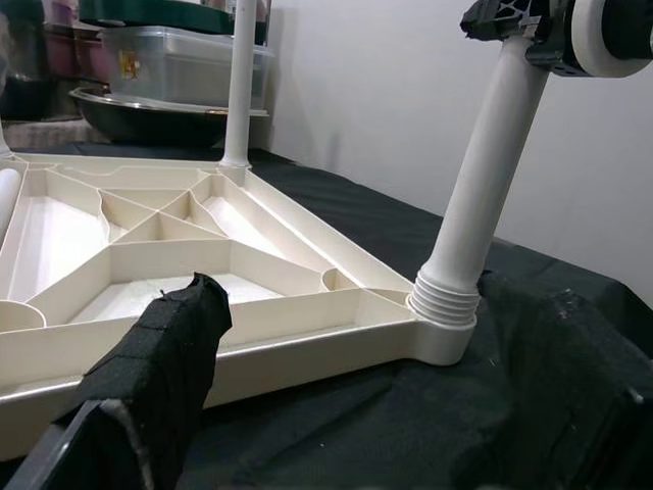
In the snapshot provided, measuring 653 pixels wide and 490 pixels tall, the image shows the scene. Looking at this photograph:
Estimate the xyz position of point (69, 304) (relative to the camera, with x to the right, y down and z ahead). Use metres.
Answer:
(-0.164, 0.038, 0.262)

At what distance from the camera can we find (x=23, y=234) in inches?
14.49

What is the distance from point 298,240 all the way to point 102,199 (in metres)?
0.21

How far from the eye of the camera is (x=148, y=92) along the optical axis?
803mm

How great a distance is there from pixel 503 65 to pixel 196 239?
11.30 inches

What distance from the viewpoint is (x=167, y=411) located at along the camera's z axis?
6.9 centimetres

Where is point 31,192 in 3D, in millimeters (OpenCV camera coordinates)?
(-331, -58, 458)

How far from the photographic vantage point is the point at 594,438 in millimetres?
62

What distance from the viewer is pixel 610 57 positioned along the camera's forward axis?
0.701ft

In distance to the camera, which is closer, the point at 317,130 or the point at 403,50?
the point at 403,50

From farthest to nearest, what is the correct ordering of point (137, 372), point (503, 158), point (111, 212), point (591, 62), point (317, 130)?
point (317, 130) → point (111, 212) → point (503, 158) → point (591, 62) → point (137, 372)

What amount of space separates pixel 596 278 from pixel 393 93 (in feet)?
1.48

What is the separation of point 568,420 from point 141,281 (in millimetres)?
325

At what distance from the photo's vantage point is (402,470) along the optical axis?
0.21 m

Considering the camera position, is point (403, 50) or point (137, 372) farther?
point (403, 50)

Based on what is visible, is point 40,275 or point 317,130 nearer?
point 40,275

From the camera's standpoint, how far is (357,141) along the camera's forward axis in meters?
0.82

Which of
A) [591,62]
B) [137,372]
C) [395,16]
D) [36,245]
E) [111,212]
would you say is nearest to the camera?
[137,372]

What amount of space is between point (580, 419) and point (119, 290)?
31.7 cm

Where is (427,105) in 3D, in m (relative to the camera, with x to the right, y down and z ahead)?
(0.171, -0.242, 0.723)

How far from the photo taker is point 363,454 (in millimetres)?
217

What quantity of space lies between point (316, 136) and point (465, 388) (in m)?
0.70

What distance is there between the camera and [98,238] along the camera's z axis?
1.284ft
